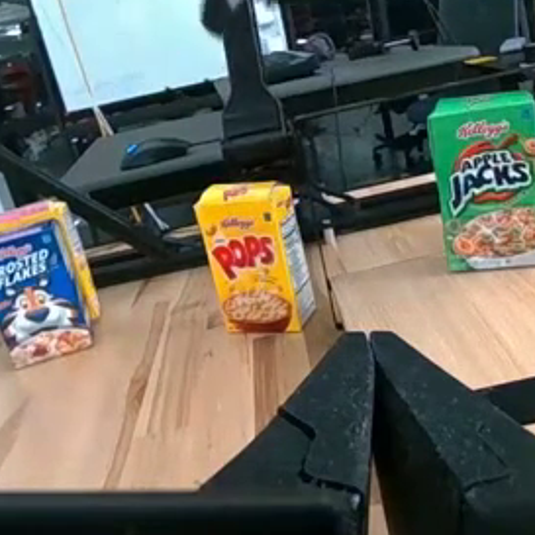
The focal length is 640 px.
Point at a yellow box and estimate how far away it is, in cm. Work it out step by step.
Pixel: (255, 253)
Endpoints: (239, 185), (273, 332)
Span in pixels = sqrt((273 - 239)^2 + (332 - 185)^2) = 151 px
Real span ≈ 13.1 cm
Distance = focal length * real span / span in pixels = 640 * 13.1 / 151 = 55.5 cm
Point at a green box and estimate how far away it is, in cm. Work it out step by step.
Pixel: (483, 128)
Endpoints: (480, 97), (496, 267)
Span in pixels = sqrt((496 - 480)^2 + (267 - 97)^2) = 171 px
Real span ≈ 12.6 cm
Distance = focal length * real span / span in pixels = 640 * 12.6 / 171 = 47.2 cm
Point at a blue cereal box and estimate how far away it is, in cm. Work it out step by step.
Pixel: (30, 277)
Endpoints: (14, 232), (51, 357)
Span in pixels = sqrt((51 - 14)^2 + (357 - 232)^2) = 130 px
Real span ≈ 12.2 cm
Distance = focal length * real span / span in pixels = 640 * 12.2 / 130 = 60.1 cm
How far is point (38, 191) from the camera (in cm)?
73.4
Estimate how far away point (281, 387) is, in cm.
47.8
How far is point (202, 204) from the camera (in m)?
0.537
